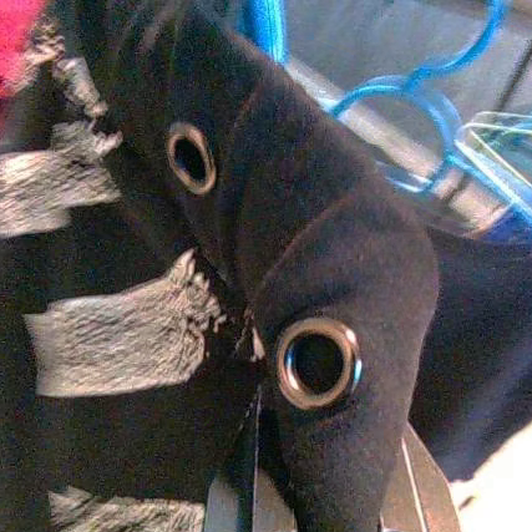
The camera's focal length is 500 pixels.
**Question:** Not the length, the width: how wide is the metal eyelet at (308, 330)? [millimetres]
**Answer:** 11

